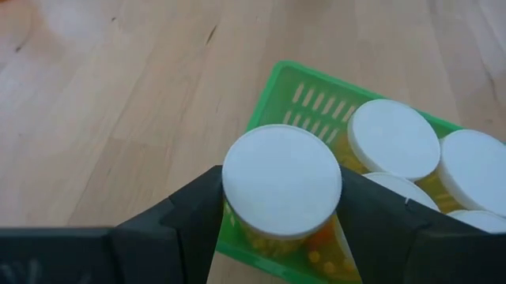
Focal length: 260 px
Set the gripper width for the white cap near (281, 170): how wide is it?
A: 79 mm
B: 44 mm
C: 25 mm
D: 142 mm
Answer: B
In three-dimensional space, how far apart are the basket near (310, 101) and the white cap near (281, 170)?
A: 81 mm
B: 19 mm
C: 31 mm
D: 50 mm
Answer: A
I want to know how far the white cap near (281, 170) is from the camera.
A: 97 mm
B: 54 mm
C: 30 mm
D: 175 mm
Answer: A
